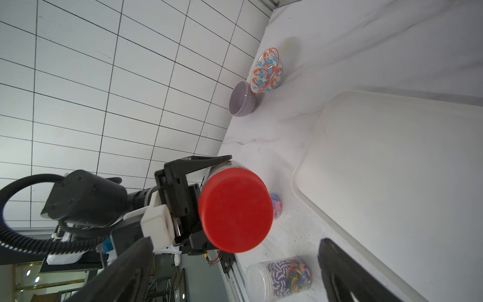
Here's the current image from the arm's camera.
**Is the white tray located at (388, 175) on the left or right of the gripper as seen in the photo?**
right

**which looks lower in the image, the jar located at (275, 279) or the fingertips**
the jar located at (275, 279)

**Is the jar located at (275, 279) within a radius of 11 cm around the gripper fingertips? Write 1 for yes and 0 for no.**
0

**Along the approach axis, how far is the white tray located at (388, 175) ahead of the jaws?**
14.8 cm

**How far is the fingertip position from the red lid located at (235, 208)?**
4.8 cm

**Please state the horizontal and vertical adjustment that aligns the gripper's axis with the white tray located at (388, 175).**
right by 22.6 cm, down by 5.4 cm

